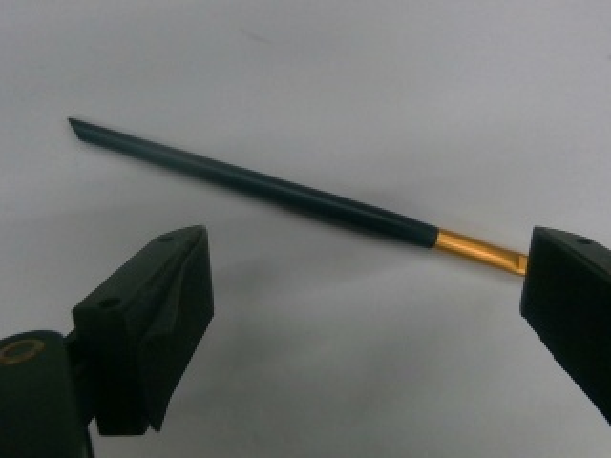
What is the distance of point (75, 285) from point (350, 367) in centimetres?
8.2

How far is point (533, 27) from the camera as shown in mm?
137

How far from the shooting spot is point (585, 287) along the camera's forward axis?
2.61 inches

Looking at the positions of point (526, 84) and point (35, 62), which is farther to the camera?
point (526, 84)

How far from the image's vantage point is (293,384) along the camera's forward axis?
12.5 centimetres

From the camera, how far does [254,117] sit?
124mm

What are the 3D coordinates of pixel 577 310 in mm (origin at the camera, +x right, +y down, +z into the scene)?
(47, 14, 68)

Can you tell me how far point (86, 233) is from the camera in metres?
0.117

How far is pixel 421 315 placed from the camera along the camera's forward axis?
13.1cm

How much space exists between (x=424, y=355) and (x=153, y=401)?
3.51 inches

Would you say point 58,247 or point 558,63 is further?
point 558,63

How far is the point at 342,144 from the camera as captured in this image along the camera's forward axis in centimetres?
12.8

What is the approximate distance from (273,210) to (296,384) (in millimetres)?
53

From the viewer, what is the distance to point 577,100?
0.139 meters

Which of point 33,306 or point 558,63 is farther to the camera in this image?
point 558,63

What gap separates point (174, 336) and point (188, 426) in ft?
0.194

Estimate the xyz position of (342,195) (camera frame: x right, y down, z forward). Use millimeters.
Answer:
(12, -10, 127)
